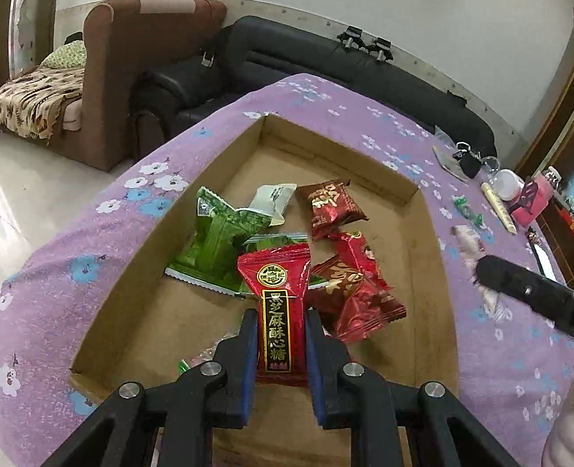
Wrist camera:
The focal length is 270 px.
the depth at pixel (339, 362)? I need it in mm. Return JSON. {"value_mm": 79}
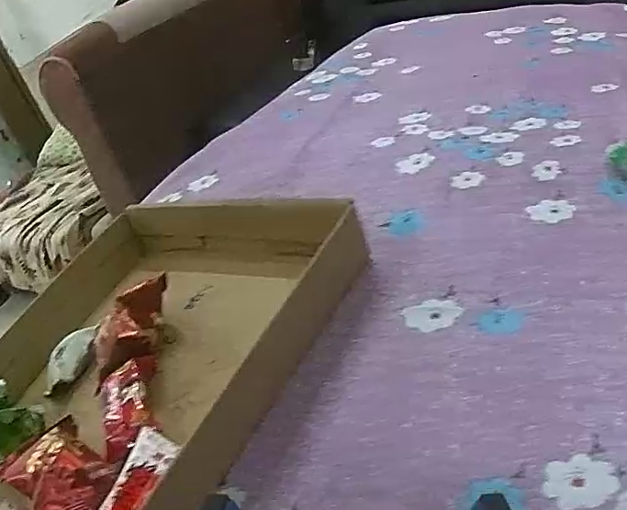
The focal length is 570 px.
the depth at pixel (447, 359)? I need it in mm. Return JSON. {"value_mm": 229}
